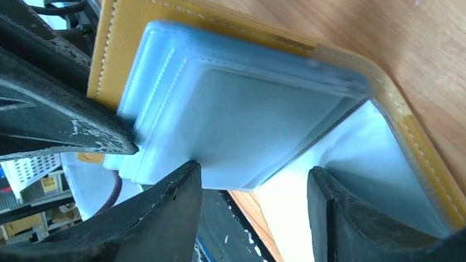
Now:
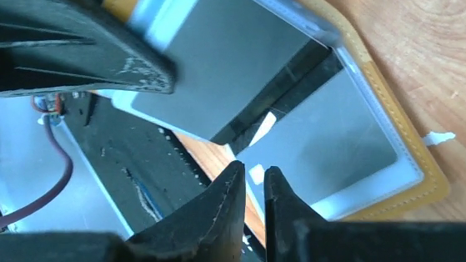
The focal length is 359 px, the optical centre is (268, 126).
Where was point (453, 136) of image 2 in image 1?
out of view
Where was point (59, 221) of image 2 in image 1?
hidden
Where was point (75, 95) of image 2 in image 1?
hidden
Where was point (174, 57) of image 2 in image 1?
hidden
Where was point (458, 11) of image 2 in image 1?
out of view
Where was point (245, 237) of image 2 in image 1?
out of view
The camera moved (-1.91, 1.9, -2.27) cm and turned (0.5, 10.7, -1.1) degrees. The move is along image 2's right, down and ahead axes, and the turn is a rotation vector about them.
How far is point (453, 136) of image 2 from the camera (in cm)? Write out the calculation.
In image 1: out of view, so can't triangulate
Depth ≈ 12.9 cm
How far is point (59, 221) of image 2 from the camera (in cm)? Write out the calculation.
In image 1: hidden, so can't triangulate
Depth ≈ 46.4 cm
